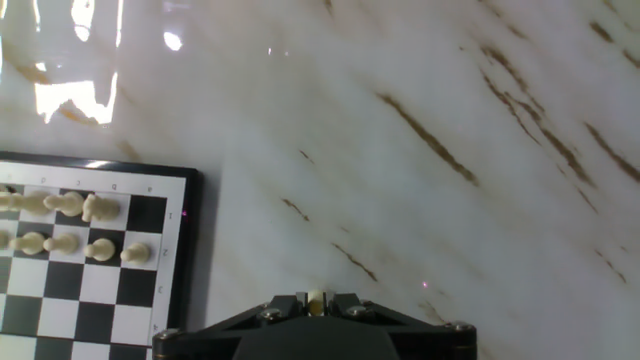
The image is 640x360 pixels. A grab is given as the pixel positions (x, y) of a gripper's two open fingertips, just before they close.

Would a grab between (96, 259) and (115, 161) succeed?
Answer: No

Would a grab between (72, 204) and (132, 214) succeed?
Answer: No

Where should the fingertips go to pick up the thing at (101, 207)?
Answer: [[92, 184], [117, 235]]

